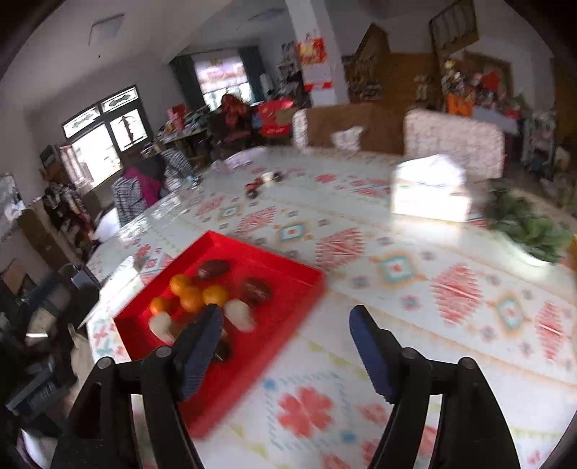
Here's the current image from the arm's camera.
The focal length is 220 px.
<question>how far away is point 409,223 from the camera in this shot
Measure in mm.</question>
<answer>331 mm</answer>
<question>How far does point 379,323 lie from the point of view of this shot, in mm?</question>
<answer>221 mm</answer>
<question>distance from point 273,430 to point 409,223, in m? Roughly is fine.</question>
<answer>0.35 m</answer>
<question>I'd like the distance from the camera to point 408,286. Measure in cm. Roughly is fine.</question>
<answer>24 cm</answer>
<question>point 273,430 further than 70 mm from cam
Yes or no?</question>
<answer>yes</answer>
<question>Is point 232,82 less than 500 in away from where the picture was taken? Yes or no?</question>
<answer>yes</answer>
